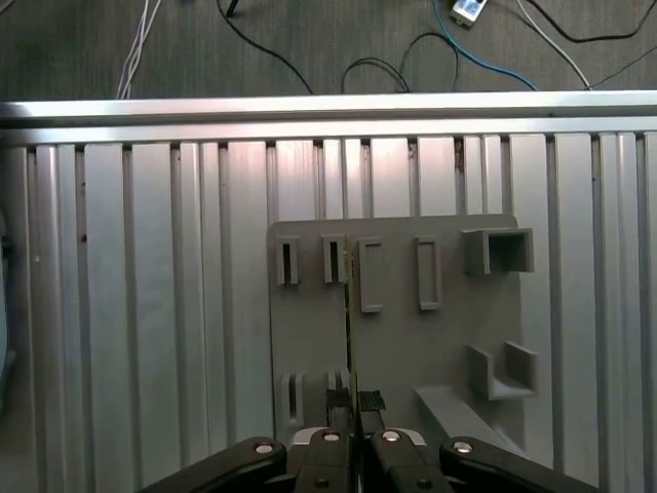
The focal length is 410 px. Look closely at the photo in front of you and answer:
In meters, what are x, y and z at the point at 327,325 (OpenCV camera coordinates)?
(0.001, 0.059, 0.332)

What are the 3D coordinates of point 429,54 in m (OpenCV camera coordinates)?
(0.299, -0.574, 1.174)

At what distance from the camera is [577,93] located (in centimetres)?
34.3

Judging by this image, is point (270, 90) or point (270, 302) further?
point (270, 90)

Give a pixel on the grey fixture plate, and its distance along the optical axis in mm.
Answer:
(441, 340), 334 mm

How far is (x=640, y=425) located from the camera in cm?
34.7

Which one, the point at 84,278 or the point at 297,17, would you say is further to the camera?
the point at 297,17

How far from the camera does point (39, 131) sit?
333 mm

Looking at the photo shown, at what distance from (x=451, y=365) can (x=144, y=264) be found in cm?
26.7

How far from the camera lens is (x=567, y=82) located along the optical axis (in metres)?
1.198

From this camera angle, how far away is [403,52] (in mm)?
1171

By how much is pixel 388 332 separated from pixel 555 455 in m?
0.184

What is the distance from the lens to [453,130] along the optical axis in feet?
1.122

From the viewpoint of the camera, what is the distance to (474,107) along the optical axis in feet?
1.117

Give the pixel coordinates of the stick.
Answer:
(349,298)

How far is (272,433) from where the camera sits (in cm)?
33.8

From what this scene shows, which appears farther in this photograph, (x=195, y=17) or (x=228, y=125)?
(x=195, y=17)

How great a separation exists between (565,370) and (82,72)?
1.363m

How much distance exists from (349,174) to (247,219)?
9.3 centimetres
